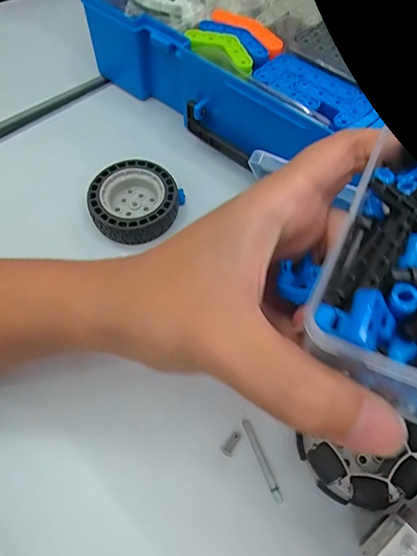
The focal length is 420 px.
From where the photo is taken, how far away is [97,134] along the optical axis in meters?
0.382

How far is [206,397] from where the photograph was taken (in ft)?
0.772

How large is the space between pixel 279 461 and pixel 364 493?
0.044 meters

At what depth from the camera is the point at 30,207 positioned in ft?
1.304

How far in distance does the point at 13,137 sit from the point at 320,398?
1.071 feet

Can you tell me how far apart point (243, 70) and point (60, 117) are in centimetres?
16.5

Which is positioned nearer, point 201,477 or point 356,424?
point 356,424

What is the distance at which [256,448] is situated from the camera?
226 millimetres

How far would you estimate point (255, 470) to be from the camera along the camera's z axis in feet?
0.724

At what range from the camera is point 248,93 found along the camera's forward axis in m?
0.272

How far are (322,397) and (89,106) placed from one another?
0.338 metres

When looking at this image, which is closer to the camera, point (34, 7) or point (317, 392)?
point (317, 392)

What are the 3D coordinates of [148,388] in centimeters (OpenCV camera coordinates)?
(-3.4, 6.2, 23.7)

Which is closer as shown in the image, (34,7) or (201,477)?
(201,477)

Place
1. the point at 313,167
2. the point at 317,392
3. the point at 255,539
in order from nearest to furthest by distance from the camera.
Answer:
the point at 317,392 < the point at 313,167 < the point at 255,539

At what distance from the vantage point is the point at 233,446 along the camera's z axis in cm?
22.5

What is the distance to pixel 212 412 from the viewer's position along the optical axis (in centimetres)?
23.2

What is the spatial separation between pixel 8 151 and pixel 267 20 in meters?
0.221

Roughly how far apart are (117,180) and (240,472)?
0.203 metres

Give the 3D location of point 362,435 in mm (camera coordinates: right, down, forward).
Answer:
(39, 40, 107)

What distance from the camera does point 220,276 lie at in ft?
0.452

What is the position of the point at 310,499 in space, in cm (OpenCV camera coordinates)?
(5.2, 11.2, 21.4)

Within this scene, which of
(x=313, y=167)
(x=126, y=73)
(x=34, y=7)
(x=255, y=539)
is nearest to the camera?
(x=313, y=167)
